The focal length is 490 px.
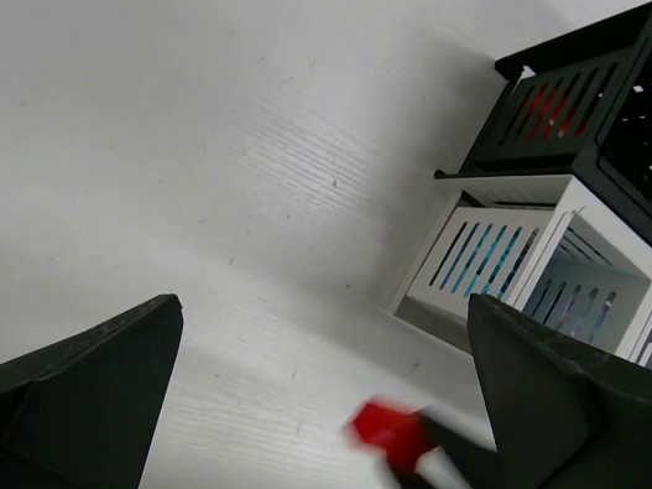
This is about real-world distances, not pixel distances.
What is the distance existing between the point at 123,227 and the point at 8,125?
79 mm

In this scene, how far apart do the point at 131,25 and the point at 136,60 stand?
1.9 centimetres

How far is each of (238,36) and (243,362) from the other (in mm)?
209

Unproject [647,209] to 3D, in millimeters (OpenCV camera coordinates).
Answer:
(178, -19, 261)

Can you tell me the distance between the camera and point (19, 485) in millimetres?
77

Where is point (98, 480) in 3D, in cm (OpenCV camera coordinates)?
(-4.8, 5.0, 10.1)

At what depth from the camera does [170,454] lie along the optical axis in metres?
0.312

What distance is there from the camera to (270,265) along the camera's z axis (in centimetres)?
32.4

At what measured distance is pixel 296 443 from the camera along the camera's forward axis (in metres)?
0.342

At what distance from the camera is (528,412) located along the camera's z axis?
0.101 m

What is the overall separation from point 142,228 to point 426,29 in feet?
0.787

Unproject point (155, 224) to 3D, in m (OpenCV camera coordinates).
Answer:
(-0.104, -0.012, 0.297)

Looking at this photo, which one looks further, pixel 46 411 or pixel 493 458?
pixel 493 458

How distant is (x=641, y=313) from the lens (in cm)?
26.7

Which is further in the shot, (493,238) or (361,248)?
(361,248)

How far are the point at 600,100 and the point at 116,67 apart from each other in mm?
270

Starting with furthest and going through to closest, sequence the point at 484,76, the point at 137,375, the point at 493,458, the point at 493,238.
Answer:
the point at 484,76 → the point at 493,238 → the point at 493,458 → the point at 137,375

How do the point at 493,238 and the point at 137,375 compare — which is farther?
the point at 493,238

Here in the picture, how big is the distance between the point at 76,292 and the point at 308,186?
0.157m

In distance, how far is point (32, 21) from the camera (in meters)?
0.266

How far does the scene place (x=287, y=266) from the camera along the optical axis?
32.8cm

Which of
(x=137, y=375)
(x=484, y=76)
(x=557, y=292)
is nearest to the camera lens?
(x=137, y=375)

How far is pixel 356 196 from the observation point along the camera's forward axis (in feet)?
1.120
